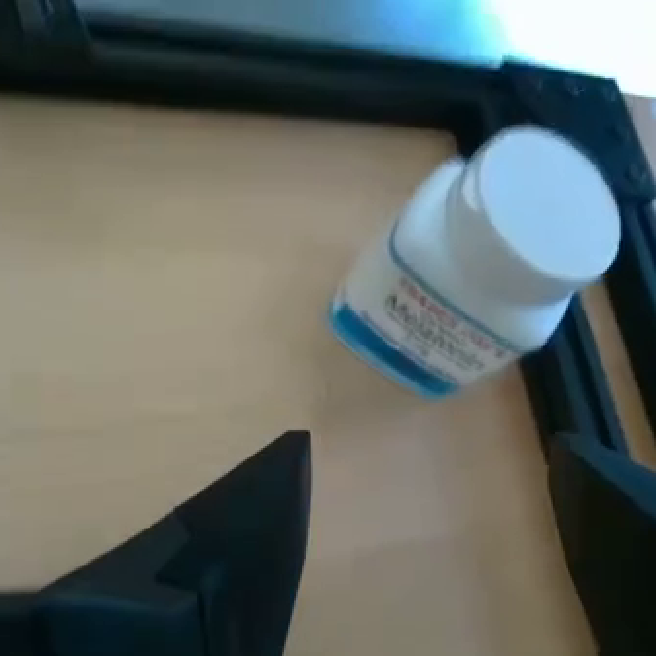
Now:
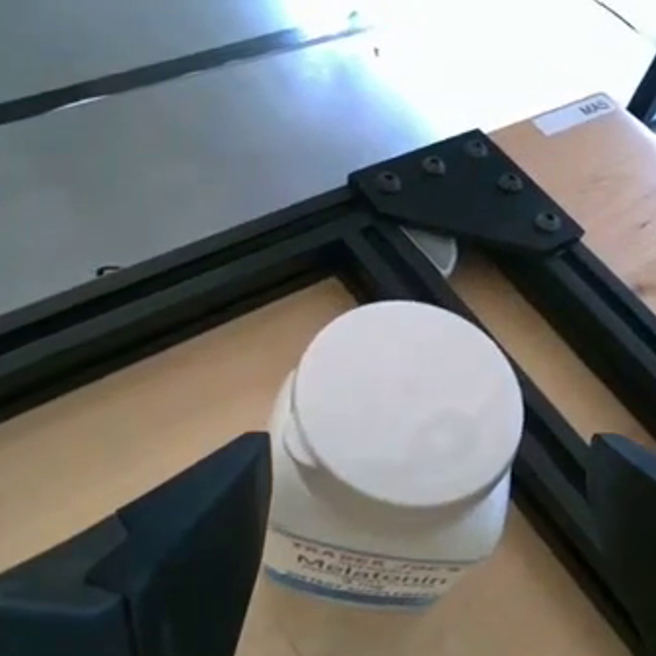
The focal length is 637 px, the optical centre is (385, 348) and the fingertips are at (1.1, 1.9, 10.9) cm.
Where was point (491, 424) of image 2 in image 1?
[596, 252]
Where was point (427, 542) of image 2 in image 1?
[502, 315]
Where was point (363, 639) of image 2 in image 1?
[374, 401]
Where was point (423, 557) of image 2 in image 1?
[490, 328]
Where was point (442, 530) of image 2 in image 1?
[526, 307]
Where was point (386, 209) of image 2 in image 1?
[524, 100]
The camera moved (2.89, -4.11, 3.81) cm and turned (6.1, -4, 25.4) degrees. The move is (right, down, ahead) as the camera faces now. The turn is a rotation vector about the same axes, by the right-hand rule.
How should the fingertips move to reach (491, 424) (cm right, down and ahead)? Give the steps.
Same point in image 1: (596, 252)
Lens distortion: small
Without the rotation = (596, 252) rotated by (-6.1, 4, -25.4) degrees = (593, 226)
Disparity in y = 226 − 424 = -198 px
Pixels from centre = 226 − 348 = -122 px
Depth = (focal length × move down − pixels from centre × move ahead) ÷ disparity = (637 × (-4.11) − (-122) × 3.81) ÷ (-198) = (-2618.07 − (-464.82)) ÷ (-198) = -2153.25 ÷ (-198) = 10.9 cm
Right of the camera = (x − centre x) × depth ÷ focal length = (491 − 385) × 10.9 ÷ 637 = 1.8 cm
Down from the camera = (y − centre y) × depth ÷ focal length = (424 − 348) × 10.9 ÷ 637 = 1.3 cm
From the fingertips = (right, down, depth) − fingertips = (1.8, 1.3, 10.9) − (1.1, 1.9, 10.9) = (0.7, -0.6, 0.0) cm
Is that point where the fingertips would close? yes
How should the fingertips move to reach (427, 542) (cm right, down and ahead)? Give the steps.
Same point in image 1: (502, 315)
Lens distortion: small
Without the rotation = (502, 315) rotated by (-6.1, 4, -25.4) degrees = (536, 323)
Disparity in y = 323 − 542 = -219 px
Pixels from centre = 323 − 348 = -25 px
Depth = (focal length × move down − pixels from centre × move ahead) ÷ disparity = (637 × (-4.11) − (-25) × 3.81) ÷ (-219) = (-2618.07 − (-95.25)) ÷ (-219) = -2522.82 ÷ (-219) = 11.5 cm
Right of the camera = (x − centre x) × depth ÷ focal length = (427 − 385) × 11.5 ÷ 637 = 0.8 cm
Down from the camera = (y − centre y) × depth ÷ focal length = (542 − 348) × 11.5 ÷ 637 = 3.5 cm
From the fingertips = (right, down, depth) − fingertips = (0.8, 3.5, 11.5) − (1.1, 1.9, 10.9) = (-0.3, 1.6, 0.6) cm
Is that point where the fingertips would close? maybe
